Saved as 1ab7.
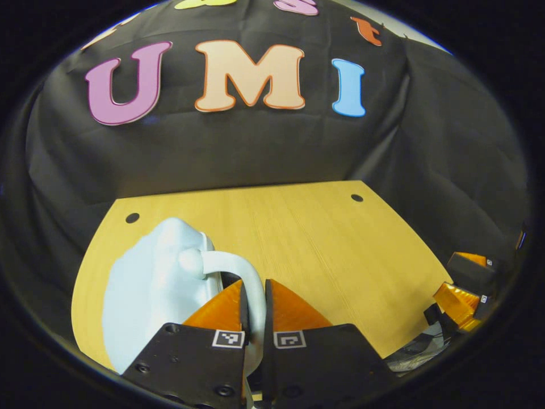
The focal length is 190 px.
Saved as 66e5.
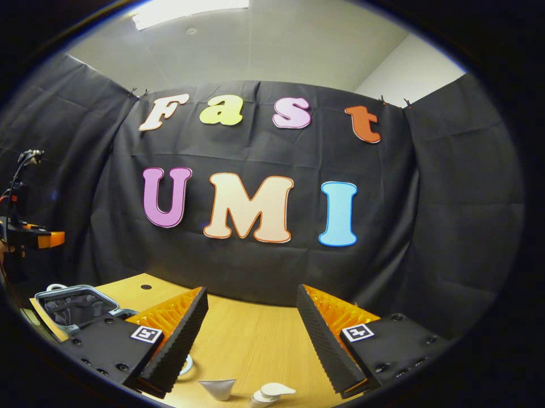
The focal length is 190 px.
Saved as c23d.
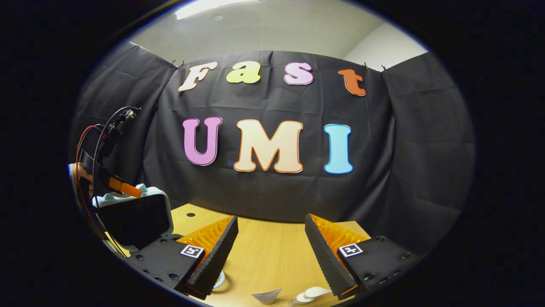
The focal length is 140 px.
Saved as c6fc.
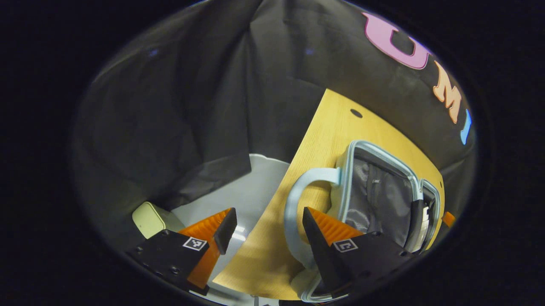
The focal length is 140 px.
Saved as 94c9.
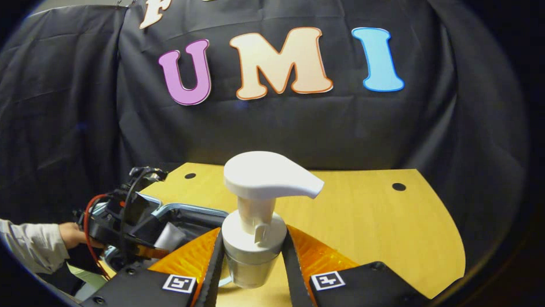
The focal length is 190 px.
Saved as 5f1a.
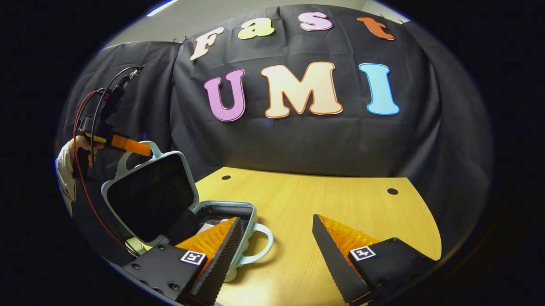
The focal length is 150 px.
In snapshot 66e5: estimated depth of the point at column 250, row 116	850 millimetres
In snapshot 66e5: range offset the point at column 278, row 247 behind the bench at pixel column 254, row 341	304 millimetres
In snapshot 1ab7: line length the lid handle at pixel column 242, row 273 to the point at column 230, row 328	60 millimetres
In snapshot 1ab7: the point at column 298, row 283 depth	364 millimetres
